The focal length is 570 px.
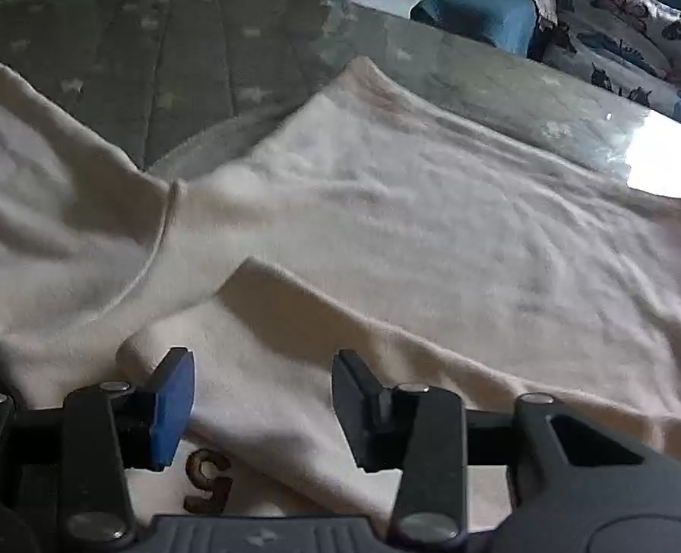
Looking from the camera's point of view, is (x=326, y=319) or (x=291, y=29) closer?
(x=326, y=319)

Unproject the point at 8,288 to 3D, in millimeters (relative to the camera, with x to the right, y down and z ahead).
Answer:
(-130, 7, 197)

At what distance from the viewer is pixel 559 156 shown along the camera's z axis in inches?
15.09

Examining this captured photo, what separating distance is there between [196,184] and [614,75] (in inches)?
60.52

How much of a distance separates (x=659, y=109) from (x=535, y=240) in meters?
1.409

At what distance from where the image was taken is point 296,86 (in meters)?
0.410

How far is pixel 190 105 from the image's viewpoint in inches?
14.44

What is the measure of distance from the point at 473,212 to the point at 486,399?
130 millimetres

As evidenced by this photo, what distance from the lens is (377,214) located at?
289mm

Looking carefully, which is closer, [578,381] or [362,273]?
[578,381]

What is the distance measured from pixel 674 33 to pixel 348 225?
1648mm

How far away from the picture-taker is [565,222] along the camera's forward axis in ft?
1.023

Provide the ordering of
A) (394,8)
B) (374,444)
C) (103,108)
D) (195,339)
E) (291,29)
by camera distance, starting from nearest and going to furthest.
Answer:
(374,444)
(195,339)
(103,108)
(291,29)
(394,8)

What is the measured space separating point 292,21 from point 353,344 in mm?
439

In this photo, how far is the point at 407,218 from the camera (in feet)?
0.958

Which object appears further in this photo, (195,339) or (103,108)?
(103,108)

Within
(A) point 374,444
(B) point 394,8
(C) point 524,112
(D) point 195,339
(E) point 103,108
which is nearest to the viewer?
(A) point 374,444

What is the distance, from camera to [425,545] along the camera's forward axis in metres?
0.060

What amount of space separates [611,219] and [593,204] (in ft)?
0.051

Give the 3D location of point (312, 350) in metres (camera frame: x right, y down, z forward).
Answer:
(-0.010, 0.027, 0.202)

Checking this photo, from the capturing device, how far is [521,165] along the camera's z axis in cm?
35.8

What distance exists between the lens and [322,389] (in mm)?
194

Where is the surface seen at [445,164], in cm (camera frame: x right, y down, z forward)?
(6.6, -6.8, 34.2)
